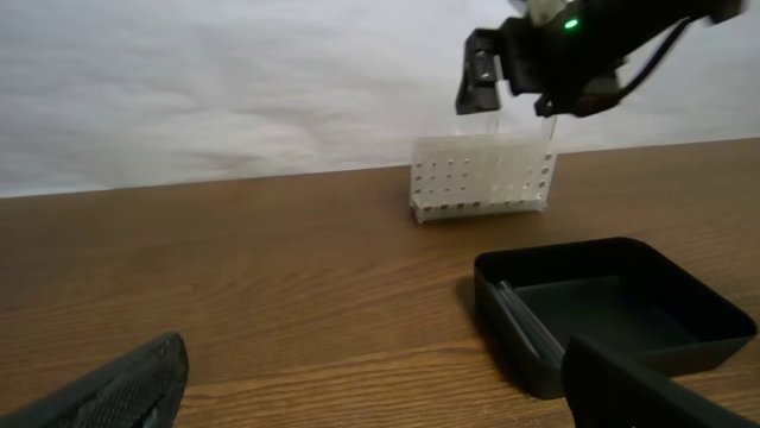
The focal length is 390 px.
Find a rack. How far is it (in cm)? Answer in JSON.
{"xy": [481, 178], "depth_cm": 48.0}
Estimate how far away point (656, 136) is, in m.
0.735
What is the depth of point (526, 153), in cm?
47.3
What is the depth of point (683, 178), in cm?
61.5
